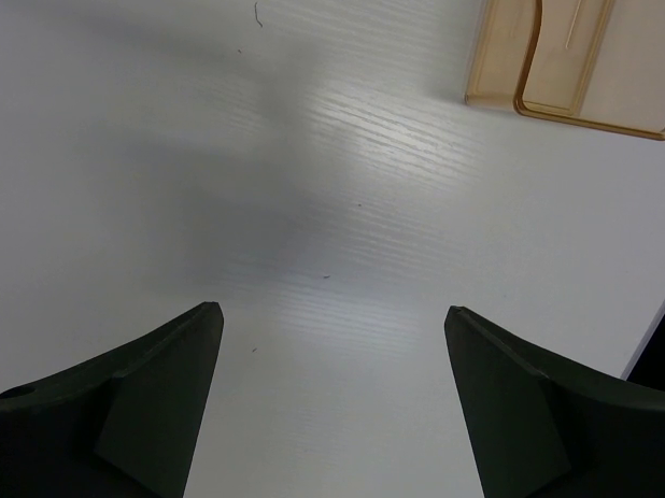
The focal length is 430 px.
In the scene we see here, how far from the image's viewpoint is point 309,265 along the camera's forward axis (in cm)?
25.5

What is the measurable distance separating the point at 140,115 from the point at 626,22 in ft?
0.843

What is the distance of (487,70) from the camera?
218mm

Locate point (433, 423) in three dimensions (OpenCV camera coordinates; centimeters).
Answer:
(7.4, 12.8, 30.6)

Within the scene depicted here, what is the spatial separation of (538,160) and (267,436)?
0.253 metres

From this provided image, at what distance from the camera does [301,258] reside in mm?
253

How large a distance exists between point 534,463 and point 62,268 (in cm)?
25.2

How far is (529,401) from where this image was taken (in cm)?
8.3

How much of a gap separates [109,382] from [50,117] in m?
0.191

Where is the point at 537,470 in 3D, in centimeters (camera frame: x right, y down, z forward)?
(4.0, 4.3, 8.0)

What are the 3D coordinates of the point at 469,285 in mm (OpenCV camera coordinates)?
(88, 24, 271)

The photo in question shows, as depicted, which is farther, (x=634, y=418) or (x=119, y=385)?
(x=119, y=385)

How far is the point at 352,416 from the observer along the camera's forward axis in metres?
0.296

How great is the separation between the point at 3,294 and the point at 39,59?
0.131 meters

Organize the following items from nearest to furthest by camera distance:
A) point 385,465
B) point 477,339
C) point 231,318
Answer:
1. point 477,339
2. point 231,318
3. point 385,465

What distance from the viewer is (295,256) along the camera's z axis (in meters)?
0.252

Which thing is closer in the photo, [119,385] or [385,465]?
[119,385]

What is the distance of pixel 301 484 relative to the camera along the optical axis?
312mm

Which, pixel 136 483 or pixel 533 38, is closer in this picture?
pixel 136 483

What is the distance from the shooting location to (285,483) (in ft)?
1.017

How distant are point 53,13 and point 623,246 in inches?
13.75

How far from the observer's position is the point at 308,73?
0.220 metres

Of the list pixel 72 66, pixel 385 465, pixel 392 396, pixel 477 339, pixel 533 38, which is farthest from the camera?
pixel 385 465
